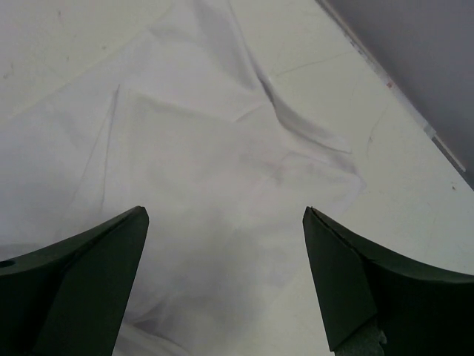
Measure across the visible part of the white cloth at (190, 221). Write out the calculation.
True size ≈ 22.7 cm
Endpoints: (73, 82), (263, 307)
Size in the image = sqrt((263 - 73)^2 + (307 - 82)^2) = 294 px
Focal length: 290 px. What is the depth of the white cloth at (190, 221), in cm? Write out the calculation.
Depth = focal length * true size / size in the image = 290 * 22.7 / 294 = 22.4 cm
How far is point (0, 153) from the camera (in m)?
0.188
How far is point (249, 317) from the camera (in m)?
0.233
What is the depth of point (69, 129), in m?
0.203
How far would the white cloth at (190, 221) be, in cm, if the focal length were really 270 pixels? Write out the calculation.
Depth = focal length * true size / size in the image = 270 * 22.7 / 294 = 20.8 cm
